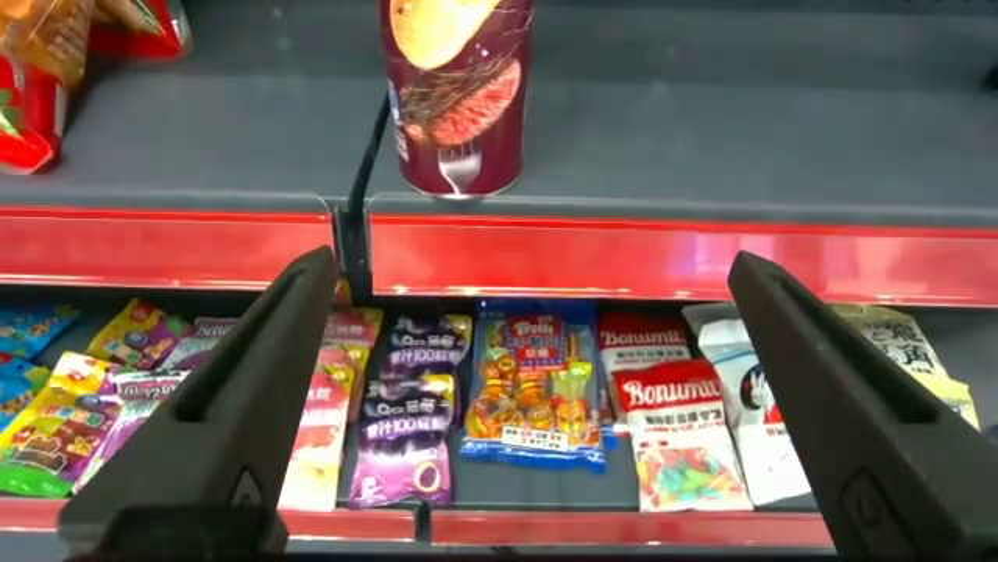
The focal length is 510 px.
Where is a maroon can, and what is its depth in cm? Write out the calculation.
Location: (457, 94)
Endpoints: (390, 98), (524, 98)
Apparent size = 524 − 390 = 134 px
Physical size ≈ 5.9 cm
Distance from the camera = focal length × physical size / apparent size = 510 × 5.9 / 134 = 22.5 cm
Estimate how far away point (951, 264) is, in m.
0.24
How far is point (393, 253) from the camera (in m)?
0.24
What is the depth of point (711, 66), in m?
0.37
